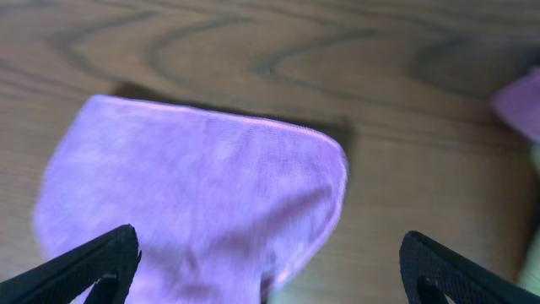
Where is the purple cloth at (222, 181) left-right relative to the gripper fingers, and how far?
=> left by 4.2 centimeters
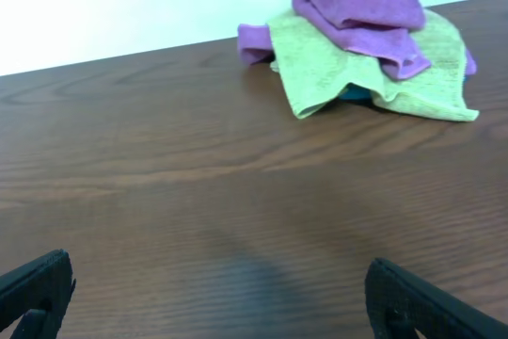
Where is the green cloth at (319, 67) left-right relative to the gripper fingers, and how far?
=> right by 11.8 centimeters
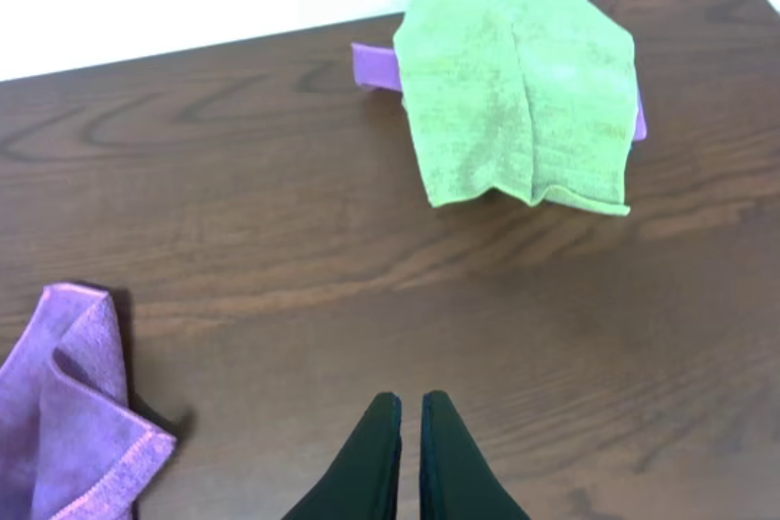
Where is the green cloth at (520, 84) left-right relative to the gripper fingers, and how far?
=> right by 10.1 centimeters
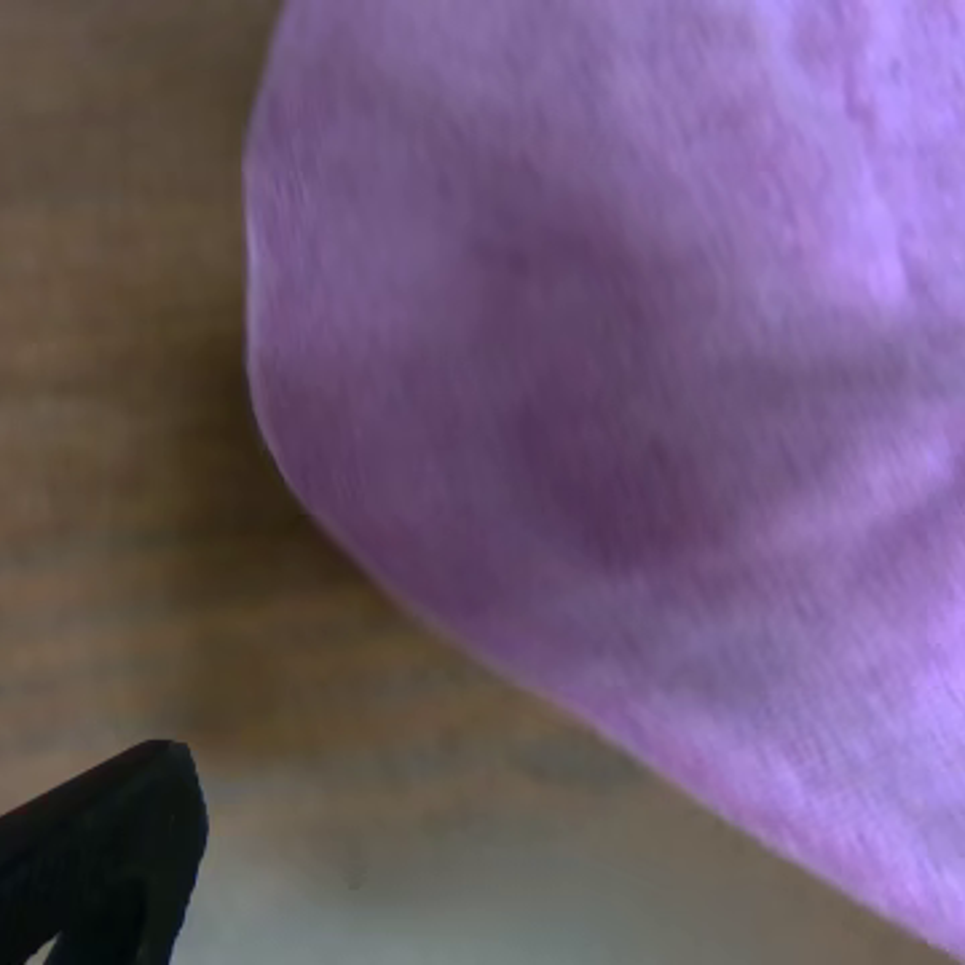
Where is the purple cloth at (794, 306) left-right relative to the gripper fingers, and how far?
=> right by 4.4 centimeters
